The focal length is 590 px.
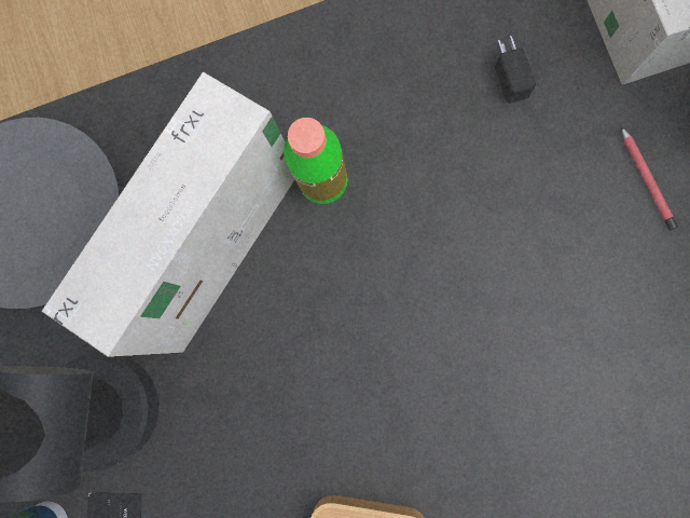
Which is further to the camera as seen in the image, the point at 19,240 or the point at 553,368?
the point at 19,240

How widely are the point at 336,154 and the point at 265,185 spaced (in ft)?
0.244

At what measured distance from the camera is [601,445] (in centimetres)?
55.6

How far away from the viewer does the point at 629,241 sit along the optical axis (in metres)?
0.580

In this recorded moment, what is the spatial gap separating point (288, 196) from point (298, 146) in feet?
0.453

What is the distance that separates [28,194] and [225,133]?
302 millimetres

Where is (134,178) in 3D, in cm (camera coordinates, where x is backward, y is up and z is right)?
(-44.9, 6.1, -16.1)

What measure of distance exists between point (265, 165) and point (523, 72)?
273 mm

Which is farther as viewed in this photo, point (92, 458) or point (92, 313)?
point (92, 458)

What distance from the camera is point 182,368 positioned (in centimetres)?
59.3

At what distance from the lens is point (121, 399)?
1.827 feet

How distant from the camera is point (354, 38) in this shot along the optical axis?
0.628 m

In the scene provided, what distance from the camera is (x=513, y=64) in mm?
580

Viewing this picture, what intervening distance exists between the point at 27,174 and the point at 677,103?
679 millimetres

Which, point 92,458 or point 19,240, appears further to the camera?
point 19,240

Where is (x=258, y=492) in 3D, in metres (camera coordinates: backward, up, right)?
(-0.571, -0.226, -0.084)

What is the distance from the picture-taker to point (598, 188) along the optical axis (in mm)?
589

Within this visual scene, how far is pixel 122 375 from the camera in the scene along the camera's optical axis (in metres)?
0.560

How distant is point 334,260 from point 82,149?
290 mm

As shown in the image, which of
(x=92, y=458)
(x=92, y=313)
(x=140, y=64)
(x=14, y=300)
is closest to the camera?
(x=92, y=313)

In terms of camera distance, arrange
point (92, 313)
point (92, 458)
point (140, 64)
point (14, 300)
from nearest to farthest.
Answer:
point (92, 313) → point (92, 458) → point (14, 300) → point (140, 64)

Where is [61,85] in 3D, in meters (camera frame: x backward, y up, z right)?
(-1.365, 0.401, -0.656)

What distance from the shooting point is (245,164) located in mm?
466
